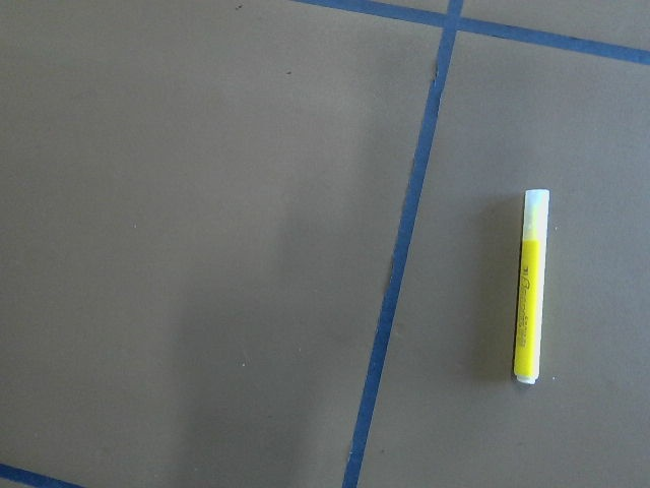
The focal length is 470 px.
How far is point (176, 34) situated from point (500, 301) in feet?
1.04

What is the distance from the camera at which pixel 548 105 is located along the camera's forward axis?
34.2 centimetres

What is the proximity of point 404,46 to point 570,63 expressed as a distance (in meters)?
0.12

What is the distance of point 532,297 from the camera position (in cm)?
32.3

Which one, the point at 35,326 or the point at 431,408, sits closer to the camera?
the point at 431,408

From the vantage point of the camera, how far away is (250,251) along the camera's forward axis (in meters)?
0.35

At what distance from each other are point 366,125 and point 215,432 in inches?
9.92

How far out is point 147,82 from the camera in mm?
363

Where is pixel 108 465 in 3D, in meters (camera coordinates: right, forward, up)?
(-0.162, 0.348, -0.165)

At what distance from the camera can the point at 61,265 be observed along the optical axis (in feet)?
1.18

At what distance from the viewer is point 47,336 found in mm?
357

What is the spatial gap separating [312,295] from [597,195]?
217 millimetres

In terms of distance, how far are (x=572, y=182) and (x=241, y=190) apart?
241mm

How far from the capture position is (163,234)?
0.36 m

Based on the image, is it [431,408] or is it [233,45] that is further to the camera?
[233,45]

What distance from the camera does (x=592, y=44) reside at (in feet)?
1.12

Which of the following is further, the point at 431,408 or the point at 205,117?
the point at 205,117

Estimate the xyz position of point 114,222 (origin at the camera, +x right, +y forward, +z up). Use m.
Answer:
(-0.162, 0.359, 0.016)

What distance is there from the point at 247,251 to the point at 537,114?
235 millimetres

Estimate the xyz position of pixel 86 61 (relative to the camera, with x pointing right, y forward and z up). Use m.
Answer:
(-0.188, 0.368, 0.142)

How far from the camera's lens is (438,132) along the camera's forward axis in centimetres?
34.6
